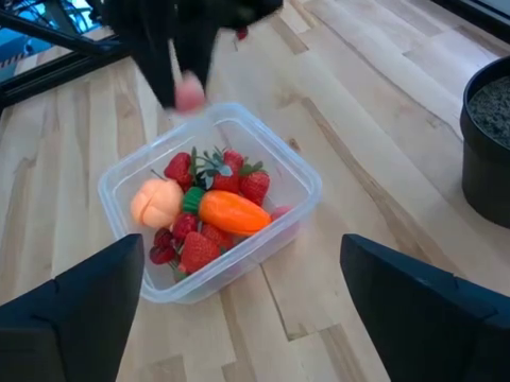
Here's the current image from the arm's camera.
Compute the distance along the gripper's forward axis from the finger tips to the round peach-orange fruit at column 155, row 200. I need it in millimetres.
221
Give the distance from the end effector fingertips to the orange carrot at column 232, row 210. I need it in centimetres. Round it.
21
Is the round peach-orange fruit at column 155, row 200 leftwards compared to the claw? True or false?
true
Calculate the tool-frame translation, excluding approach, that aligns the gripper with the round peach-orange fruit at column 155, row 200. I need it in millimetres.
left by 75; down by 73
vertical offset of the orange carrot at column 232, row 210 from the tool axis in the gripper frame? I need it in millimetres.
down by 73
